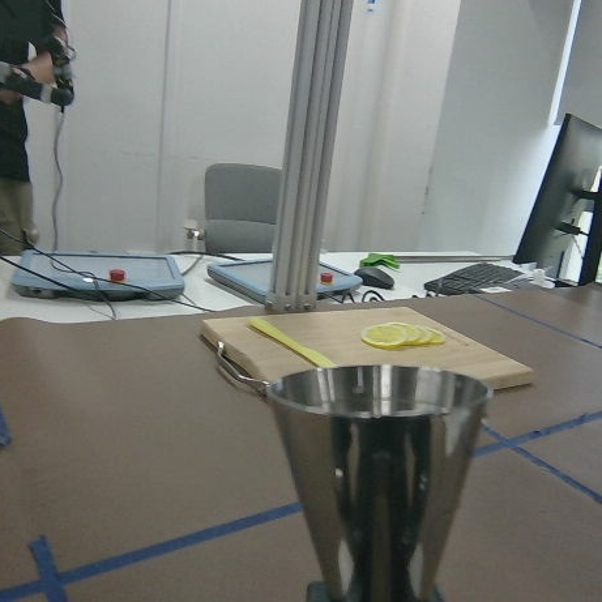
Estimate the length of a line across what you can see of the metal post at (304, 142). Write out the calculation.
Actual size: about 5.8 cm
Edge pixels: (286, 140), (333, 146)
Size in pixels = sqrt((333 - 286)^2 + (146 - 140)^2) = 47 px
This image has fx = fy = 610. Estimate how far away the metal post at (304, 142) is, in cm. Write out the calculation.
Distance from the camera = focal length * actual size / size in pixels = 610 * 5.8 / 47 = 75.3 cm
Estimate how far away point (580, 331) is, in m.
1.006
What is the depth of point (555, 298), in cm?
119.8
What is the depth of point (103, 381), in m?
0.536
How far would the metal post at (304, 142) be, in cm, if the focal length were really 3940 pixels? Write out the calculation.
Distance from the camera = focal length * actual size / size in pixels = 3940 * 5.8 / 47 = 486.2 cm
